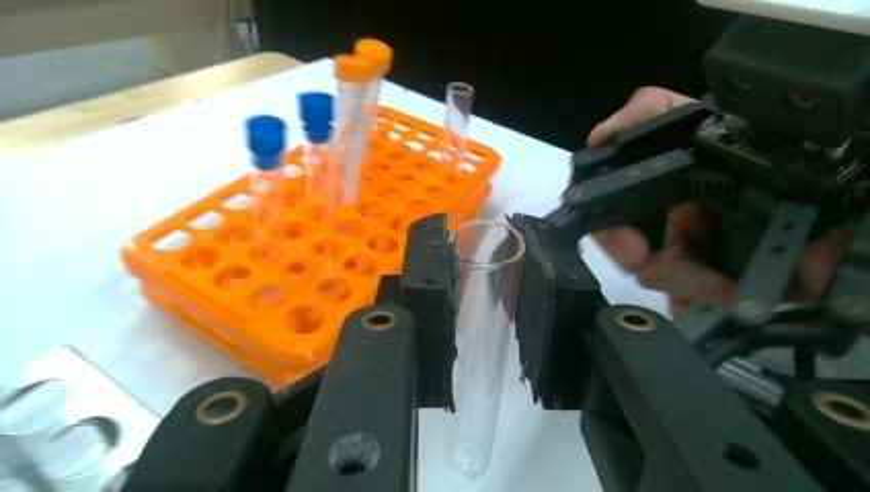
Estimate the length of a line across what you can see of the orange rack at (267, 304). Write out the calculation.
Physical size ~ 24.2 cm
Opposite edges: (186, 323), (495, 154)
Apparent size = sqrt((495 - 186)**2 + (323 - 154)**2) = 352 px
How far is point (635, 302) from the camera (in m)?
0.322
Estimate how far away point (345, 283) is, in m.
0.230
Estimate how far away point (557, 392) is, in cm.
8.5
